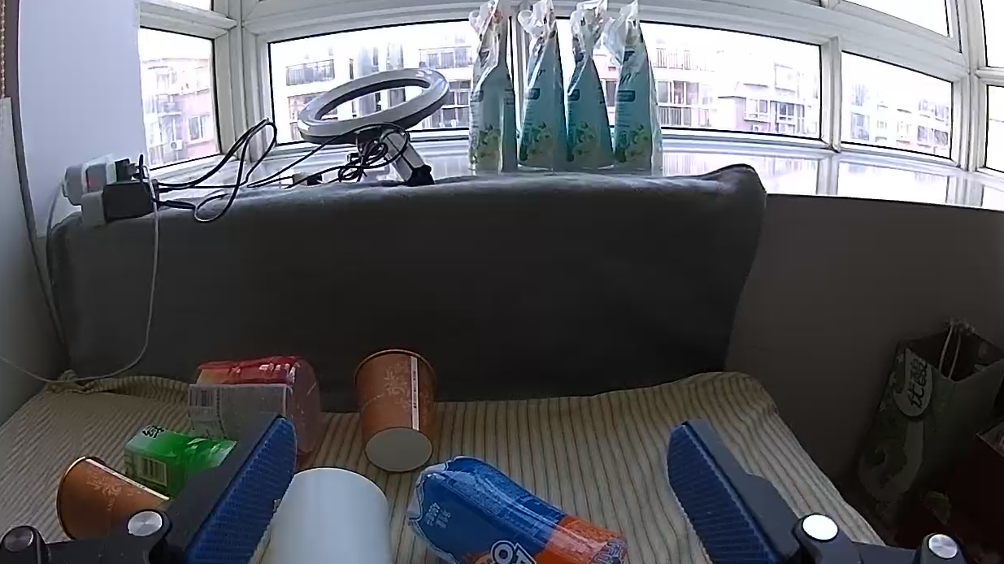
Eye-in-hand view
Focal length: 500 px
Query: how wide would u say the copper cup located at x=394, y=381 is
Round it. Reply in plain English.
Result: The copper cup located at x=394, y=381 measures 6 centimeters across.
